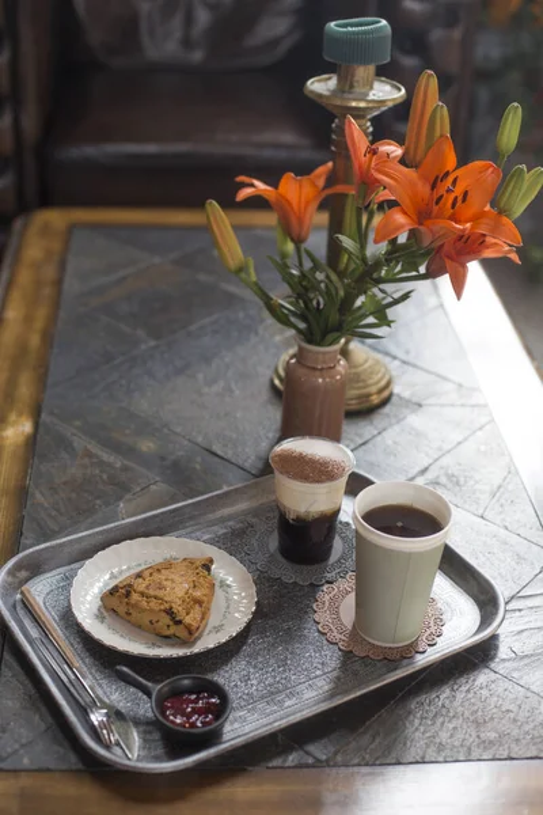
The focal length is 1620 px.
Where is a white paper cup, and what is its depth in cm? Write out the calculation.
Pixel: (395, 564)
Endpoints: (386, 645), (406, 481)
Apparent span = sqrt((406 - 386)**2 + (645 - 481)**2) = 165 px
Physical span ~ 14.5 cm
Distance = focal length * physical span / apparent span = 1620 * 14.5 / 165 = 142.4 cm
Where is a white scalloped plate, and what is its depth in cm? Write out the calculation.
Pixel: (141, 557)
Endpoints: (71, 595), (255, 598)
Apparent span = sqrt((255 - 71)**2 + (598 - 595)**2) = 184 px
Physical span ~ 16.9 cm
Distance = focal length * physical span / apparent span = 1620 * 16.9 / 184 = 148.8 cm
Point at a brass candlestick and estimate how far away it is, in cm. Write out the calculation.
Pixel: (363, 107)
Endpoints: (352, 412), (354, 21)
Apparent span = sqrt((354 - 352)**2 + (412 - 21)**2) = 391 px
Physical span ~ 41.3 cm
Distance = focal length * physical span / apparent span = 1620 * 41.3 / 391 = 171.1 cm
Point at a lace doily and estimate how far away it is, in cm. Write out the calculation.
Pixel: (348, 635)
Endpoints: (315, 610), (436, 641)
Apparent span = sqrt((436 - 315)**2 + (641 - 610)**2) = 125 px
Physical span ~ 11.4 cm
Distance = focal length * physical span / apparent span = 1620 * 11.4 / 125 = 147.7 cm
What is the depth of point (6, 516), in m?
1.619
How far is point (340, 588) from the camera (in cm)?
152.2
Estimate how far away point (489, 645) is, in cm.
146.8
